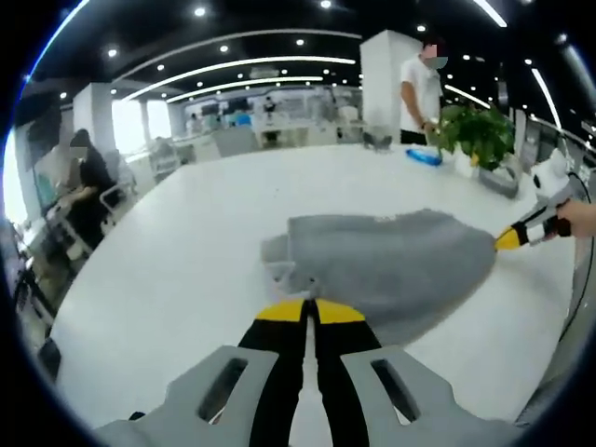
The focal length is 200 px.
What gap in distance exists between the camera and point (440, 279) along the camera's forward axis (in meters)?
0.195

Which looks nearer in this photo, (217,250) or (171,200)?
(217,250)

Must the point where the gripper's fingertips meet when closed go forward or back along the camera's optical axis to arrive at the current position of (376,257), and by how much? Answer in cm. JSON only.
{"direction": "forward", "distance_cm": 10.1}

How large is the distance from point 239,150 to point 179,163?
4.665 feet

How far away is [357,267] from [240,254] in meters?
0.173

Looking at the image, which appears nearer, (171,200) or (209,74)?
(171,200)

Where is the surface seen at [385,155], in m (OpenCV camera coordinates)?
(0.365, -0.280, 0.832)

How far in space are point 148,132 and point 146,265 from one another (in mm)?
5643

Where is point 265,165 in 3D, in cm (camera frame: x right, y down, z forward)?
(-16.0, -20.7, 76.9)

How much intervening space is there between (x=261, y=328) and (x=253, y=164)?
2.635 feet

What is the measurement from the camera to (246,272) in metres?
0.253

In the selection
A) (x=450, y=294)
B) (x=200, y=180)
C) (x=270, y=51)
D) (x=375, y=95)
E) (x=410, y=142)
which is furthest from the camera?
(x=270, y=51)

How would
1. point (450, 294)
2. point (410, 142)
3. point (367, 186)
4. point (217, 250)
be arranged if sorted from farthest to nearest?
1. point (410, 142)
2. point (367, 186)
3. point (217, 250)
4. point (450, 294)

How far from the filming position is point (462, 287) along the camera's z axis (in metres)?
0.181

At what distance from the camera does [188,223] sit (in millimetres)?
384

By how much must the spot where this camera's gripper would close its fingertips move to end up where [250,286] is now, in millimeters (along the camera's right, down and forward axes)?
(-67, 36, 106)

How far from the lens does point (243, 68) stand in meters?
3.959

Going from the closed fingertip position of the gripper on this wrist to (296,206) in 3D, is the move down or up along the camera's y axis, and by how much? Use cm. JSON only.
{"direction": "up", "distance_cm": 7.3}

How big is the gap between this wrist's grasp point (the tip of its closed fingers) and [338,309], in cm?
3.5

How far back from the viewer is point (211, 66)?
3482 mm

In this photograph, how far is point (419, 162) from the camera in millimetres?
735

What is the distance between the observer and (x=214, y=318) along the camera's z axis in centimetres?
18.4

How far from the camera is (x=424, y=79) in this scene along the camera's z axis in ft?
3.493

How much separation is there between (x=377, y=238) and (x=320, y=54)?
5208 millimetres

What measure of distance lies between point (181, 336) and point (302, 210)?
0.313 meters

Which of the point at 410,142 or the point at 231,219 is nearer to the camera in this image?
the point at 231,219

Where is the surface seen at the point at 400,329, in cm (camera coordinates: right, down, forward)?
(9.5, 11.2, 15.8)
